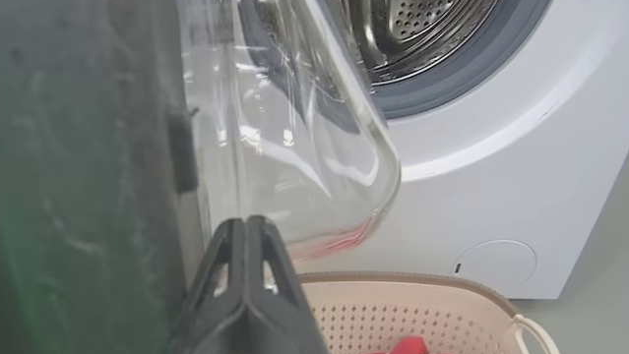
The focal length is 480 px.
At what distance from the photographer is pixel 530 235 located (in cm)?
68.5

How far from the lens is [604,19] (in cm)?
54.6

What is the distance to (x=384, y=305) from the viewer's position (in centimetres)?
62.6

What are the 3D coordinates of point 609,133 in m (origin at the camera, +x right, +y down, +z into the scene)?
(0.338, -0.050, 0.601)

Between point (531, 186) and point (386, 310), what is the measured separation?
0.239m

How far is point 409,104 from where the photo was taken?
0.595 m

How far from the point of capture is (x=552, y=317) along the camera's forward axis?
763mm

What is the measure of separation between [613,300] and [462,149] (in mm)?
405

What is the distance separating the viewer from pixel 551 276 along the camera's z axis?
729 millimetres

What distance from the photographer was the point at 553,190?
0.645m

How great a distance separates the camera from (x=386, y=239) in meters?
0.678

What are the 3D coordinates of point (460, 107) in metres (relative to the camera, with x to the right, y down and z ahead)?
(0.168, -0.081, 0.598)

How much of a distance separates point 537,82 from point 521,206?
162 millimetres

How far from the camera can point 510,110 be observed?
60.1 centimetres

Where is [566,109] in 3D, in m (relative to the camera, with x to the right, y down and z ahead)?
(0.280, -0.075, 0.583)
